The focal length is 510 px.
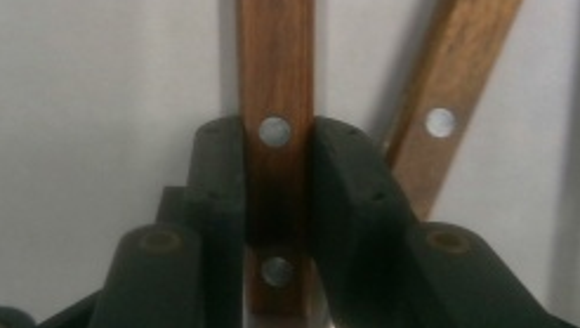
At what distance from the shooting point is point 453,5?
0.103m

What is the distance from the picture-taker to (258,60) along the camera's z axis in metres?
0.082

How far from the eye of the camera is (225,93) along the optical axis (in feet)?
0.351

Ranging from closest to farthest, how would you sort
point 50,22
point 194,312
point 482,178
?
1. point 194,312
2. point 50,22
3. point 482,178

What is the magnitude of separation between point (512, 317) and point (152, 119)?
2.90 inches

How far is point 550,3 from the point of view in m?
0.120

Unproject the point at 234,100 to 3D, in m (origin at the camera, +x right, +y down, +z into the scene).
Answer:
(-0.012, -0.014, 0.108)

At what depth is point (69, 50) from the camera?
0.098m

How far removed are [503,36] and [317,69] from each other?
0.037 metres

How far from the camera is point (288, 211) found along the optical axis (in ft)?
0.293

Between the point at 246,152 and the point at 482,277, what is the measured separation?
0.040 meters

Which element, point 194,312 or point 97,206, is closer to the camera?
point 194,312

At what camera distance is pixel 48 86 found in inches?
3.86

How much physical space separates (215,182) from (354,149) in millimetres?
24

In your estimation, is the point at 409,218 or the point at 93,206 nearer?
the point at 409,218

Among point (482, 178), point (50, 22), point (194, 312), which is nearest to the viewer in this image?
point (194, 312)

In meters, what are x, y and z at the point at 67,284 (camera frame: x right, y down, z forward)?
(-0.048, 0.026, 0.107)

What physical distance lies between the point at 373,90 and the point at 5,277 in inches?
3.49

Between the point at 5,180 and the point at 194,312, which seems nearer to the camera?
the point at 194,312

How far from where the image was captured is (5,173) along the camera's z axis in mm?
100

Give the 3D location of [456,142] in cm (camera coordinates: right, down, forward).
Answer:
(3.3, -0.4, 10.8)

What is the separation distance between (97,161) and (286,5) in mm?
52

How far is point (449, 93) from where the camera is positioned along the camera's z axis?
0.106 metres
